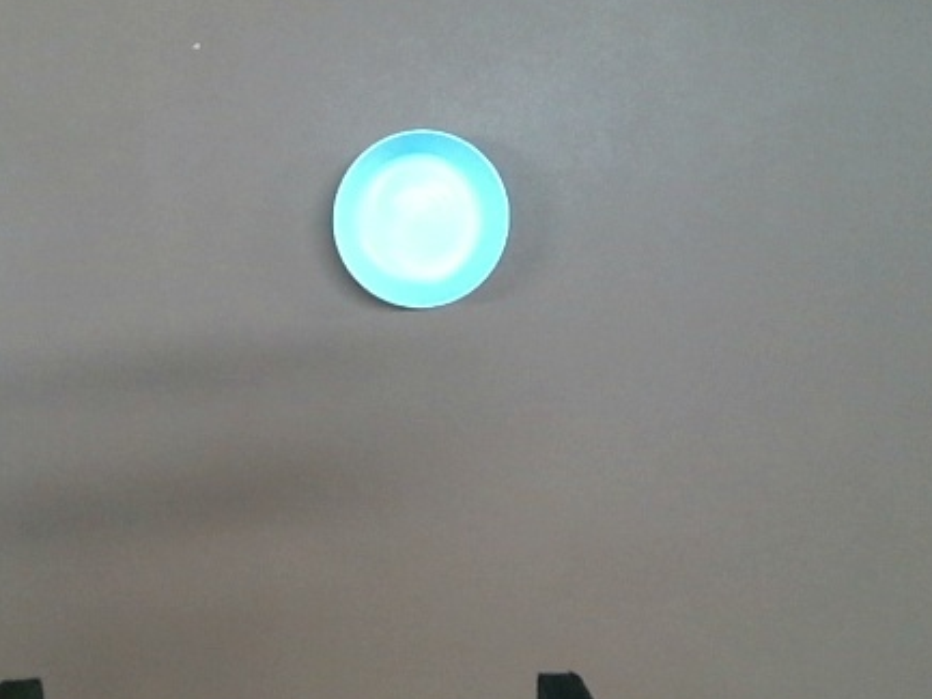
sensor-to-light blue bowl distance (cm): 60.4
the light blue bowl - width (cm): 12.3
